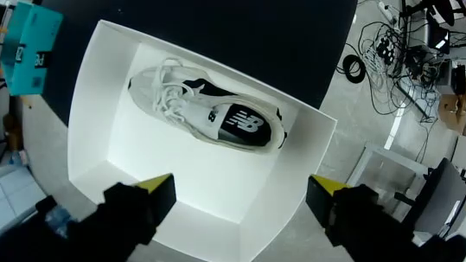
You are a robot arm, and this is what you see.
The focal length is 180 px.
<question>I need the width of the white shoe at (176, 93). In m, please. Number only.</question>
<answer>0.084</answer>
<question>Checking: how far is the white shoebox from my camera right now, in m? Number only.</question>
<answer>0.374</answer>
